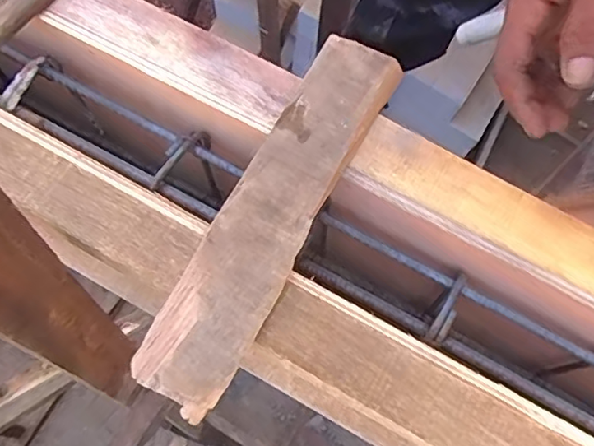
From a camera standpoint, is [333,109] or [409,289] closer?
[333,109]

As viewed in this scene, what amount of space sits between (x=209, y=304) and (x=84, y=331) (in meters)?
0.155

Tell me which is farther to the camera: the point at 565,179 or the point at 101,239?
the point at 565,179

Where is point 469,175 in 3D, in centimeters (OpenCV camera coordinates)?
(15.4, -4.2, 50.7)

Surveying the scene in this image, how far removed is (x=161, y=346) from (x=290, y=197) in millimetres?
157

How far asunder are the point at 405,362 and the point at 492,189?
6.82 inches

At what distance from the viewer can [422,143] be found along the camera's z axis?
51.1cm

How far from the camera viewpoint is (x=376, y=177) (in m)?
0.506

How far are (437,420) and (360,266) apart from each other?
0.860ft

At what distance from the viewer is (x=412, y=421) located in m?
0.434

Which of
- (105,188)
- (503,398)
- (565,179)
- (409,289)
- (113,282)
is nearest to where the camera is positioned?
(503,398)

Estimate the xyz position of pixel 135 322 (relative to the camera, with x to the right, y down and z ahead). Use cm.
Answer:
(-49.2, 30.4, 173.3)

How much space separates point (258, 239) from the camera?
0.461 m

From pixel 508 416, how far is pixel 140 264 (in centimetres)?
31.5

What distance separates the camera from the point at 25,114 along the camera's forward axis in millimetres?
557

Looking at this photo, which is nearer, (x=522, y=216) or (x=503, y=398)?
(x=503, y=398)

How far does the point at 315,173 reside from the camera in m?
0.479

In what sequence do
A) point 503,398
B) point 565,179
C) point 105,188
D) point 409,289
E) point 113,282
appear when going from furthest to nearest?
point 565,179 > point 113,282 > point 409,289 > point 105,188 > point 503,398

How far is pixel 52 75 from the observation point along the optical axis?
0.584 meters

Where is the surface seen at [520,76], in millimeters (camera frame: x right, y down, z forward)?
(135, -88, 345)

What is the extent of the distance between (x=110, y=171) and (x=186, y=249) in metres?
0.099

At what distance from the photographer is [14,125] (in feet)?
1.675

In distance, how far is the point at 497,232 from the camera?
0.494 m
